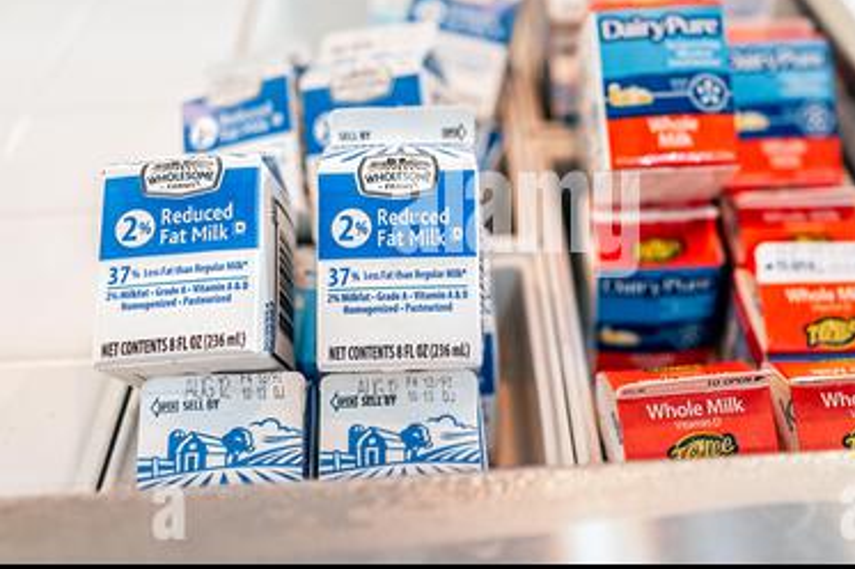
[request] If I'm looking through this camera, how far away is the red and white milk carton near (686, 411)?
[reply] 572 mm.
